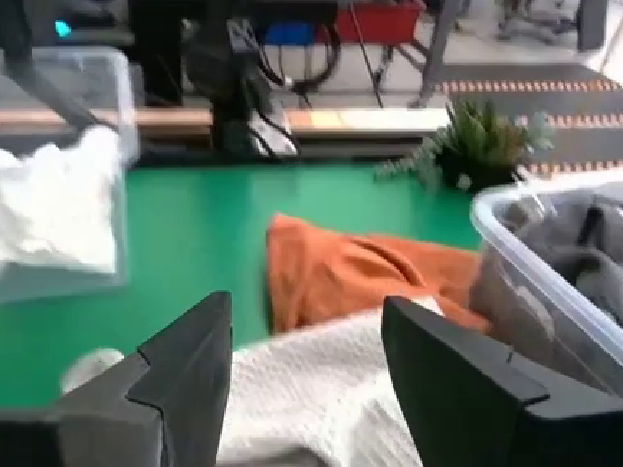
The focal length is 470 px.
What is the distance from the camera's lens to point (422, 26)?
291.0cm

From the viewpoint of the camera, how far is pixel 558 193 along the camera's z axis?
0.357m

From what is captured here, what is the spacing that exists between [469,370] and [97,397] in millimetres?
53

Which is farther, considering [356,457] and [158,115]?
[158,115]

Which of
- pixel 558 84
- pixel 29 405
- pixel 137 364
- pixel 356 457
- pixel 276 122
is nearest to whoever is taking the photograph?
pixel 137 364

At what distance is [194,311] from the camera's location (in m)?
0.094

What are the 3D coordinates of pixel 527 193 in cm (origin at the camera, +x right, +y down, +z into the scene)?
(15.1, -2.9, 34.2)

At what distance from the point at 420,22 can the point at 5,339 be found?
3.015 meters

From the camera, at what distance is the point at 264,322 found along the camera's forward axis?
0.419 metres

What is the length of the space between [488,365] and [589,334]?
230 millimetres

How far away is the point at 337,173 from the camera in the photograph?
0.635m

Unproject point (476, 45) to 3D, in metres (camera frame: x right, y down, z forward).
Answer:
(1.394, -1.606, 4.068)

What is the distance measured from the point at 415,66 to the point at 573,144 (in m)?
1.138

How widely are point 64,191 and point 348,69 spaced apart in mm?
3112

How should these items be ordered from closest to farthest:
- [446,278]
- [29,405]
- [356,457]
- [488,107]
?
1. [356,457]
2. [29,405]
3. [446,278]
4. [488,107]

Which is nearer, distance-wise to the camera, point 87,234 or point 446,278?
point 87,234

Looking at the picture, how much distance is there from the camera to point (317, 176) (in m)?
0.623

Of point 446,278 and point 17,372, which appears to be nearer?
point 17,372

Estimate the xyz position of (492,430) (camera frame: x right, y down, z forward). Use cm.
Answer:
(2.4, 2.7, 6.6)

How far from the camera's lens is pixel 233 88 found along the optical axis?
1.917 feet

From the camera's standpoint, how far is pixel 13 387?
337 mm

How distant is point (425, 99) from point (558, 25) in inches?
93.46

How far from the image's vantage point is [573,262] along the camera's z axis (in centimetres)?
31.1
